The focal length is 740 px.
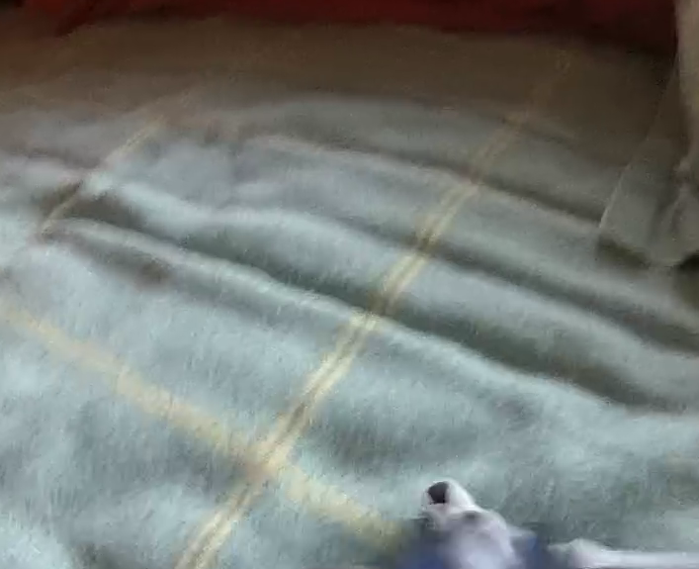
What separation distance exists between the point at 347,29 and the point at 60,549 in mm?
334

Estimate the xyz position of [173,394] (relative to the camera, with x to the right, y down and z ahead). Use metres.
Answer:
(-0.051, 0.030, 0.208)

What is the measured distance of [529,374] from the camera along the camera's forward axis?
0.201 metres

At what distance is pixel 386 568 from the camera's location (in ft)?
0.522

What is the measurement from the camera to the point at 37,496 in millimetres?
184

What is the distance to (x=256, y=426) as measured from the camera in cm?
19.6

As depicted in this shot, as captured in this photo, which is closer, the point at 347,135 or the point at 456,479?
the point at 456,479

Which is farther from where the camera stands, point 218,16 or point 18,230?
point 218,16

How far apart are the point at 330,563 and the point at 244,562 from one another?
0.021 meters

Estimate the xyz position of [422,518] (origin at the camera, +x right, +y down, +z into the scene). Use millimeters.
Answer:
(16, 52, 160)

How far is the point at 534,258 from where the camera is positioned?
24.0cm

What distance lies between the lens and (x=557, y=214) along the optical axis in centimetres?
25.9

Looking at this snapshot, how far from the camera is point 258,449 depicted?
0.189 meters

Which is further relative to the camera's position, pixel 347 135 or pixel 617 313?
pixel 347 135

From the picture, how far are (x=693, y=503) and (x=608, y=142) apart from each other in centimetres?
17.8

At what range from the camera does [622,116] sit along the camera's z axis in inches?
12.26

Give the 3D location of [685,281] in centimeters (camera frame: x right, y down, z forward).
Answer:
(11.0, -0.3, 22.6)

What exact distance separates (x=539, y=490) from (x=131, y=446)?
0.110 meters

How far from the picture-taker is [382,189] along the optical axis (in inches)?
11.00

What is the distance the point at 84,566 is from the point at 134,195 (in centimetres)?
17.0

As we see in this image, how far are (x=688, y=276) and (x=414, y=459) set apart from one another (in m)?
0.117

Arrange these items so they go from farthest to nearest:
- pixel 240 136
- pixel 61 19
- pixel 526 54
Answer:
pixel 61 19 > pixel 526 54 > pixel 240 136

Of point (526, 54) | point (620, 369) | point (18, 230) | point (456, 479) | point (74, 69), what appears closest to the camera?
point (456, 479)
